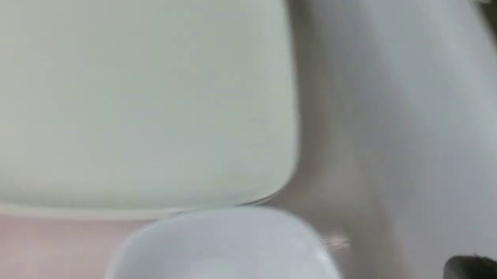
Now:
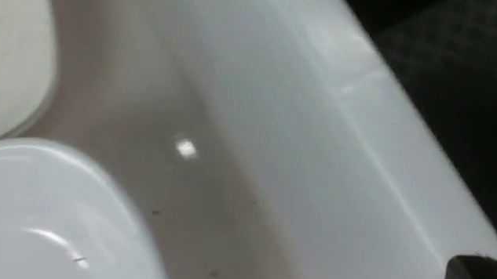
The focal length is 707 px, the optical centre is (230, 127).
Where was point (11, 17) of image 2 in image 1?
[265, 119]
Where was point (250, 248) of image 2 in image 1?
out of view
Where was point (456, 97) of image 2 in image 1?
out of view
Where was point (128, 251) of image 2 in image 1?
out of view
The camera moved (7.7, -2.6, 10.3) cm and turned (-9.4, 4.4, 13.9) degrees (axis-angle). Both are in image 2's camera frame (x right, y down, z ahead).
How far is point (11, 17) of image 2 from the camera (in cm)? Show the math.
Match in image 1: (265, 119)
Lens distortion: small
With the camera's turn undone = (265, 119) rotated by (9.4, -4.4, -13.9) degrees = (194, 1)
Parallax in x = 194 - 11 = 183 px
Pixels from centre = 194 - 230 = -36 px
Depth = (focal length * move right - pixels from centre * move ahead) / parallax = (707 * 7.7 - (-36) * 10.3) / 183 = (5443.9 - (-370.8)) / 183 = 5814.7 / 183 = 31.8 cm
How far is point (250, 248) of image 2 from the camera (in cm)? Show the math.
Match in image 1: out of view, so can't triangulate
Estimated depth: about 32.7 cm
